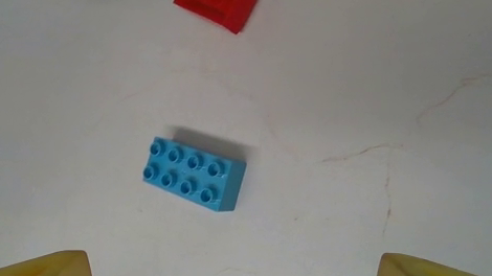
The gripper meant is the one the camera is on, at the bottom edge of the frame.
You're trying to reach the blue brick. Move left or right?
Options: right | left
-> left
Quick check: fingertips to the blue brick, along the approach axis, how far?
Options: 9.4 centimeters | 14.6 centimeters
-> 14.6 centimeters
